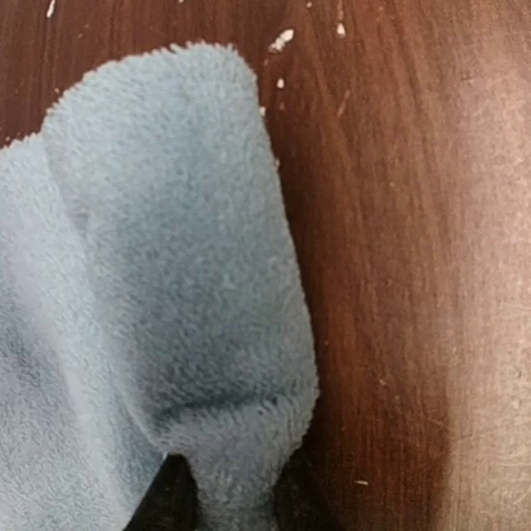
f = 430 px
**Question:** What planar nudge makes the fingers point straight at the towel at 115,253? Reply in plain English.
**Answer:** The offset is 0.029 metres to the left and 0.041 metres up.

**Question:** how far till the fingertips are even with the towel at 115,253
Reply in plain English.
**Answer:** 0.027 metres or so.

